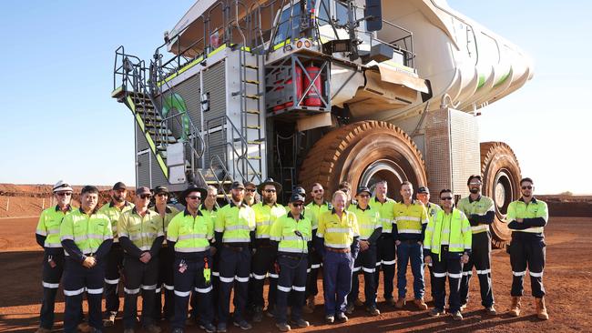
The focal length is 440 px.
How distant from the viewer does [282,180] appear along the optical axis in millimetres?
7945

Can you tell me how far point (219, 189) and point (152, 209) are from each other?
3.49ft

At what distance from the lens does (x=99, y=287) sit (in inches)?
182

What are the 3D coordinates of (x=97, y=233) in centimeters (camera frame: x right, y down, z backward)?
(-209, 71, -468)

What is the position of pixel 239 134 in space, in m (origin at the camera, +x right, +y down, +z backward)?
(-0.84, -0.49, -6.68)

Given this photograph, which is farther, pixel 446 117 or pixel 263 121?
pixel 446 117

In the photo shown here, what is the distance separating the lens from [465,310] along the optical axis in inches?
217

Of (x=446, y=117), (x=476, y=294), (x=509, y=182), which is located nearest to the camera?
(x=476, y=294)

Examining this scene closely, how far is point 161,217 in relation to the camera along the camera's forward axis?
16.6 ft

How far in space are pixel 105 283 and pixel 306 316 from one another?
2.49 meters

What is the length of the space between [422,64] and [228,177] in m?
5.41

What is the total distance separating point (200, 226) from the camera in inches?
188

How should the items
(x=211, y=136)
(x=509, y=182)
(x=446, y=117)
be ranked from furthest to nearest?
(x=509, y=182)
(x=446, y=117)
(x=211, y=136)

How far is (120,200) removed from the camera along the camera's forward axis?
5.42 m

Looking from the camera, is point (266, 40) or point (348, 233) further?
point (266, 40)

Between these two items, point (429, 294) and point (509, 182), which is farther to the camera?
point (509, 182)

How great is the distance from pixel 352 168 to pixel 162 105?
423 centimetres

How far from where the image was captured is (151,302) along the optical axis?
192 inches

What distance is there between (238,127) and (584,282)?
5951 millimetres

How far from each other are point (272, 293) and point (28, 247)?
11493mm

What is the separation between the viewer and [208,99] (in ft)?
24.4

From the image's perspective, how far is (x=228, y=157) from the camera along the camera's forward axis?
6.91 m

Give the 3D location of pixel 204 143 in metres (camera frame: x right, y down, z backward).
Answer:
(-1.52, -0.39, -7.36)
